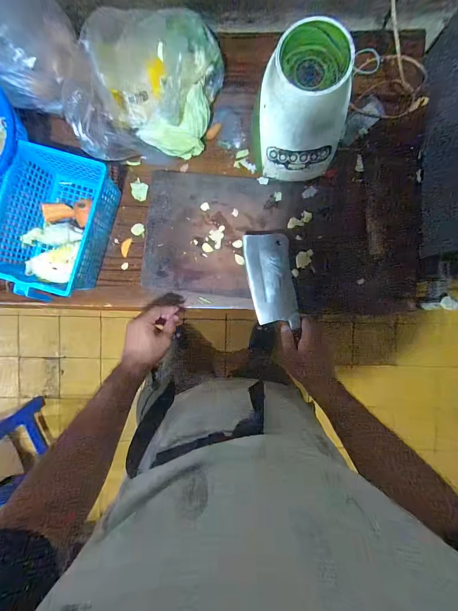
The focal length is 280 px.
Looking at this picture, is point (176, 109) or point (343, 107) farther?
point (176, 109)

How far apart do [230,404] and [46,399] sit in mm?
1465

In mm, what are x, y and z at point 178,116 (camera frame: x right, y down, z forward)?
(-95, -355, 531)

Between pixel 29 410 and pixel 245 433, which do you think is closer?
pixel 245 433

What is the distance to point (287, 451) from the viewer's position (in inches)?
10.61

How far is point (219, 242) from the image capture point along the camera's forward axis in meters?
0.584

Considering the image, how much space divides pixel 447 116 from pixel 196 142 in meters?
0.472

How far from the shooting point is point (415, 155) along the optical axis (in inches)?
23.29

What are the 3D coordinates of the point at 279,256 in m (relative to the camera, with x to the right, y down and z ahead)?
(0.096, -0.093, 0.538)

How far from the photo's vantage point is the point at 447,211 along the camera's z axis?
0.537m

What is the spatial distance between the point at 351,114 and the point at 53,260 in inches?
25.53

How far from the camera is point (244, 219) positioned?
0.587 meters

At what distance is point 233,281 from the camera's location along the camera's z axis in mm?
587

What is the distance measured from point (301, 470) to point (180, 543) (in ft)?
0.378

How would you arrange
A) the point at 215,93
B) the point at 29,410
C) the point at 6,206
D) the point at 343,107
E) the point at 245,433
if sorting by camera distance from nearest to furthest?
the point at 245,433 < the point at 343,107 < the point at 6,206 < the point at 215,93 < the point at 29,410

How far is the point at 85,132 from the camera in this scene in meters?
0.467

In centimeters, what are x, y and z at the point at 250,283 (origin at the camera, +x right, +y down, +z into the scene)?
(4.2, -4.3, 54.3)

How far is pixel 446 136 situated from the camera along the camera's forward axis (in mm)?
529

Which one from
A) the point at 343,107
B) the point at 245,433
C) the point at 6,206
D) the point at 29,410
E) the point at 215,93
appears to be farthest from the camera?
the point at 29,410

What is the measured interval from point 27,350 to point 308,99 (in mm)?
1661

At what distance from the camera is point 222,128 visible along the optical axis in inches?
23.29

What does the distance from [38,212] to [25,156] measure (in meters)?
0.104

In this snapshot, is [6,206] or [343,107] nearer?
[343,107]
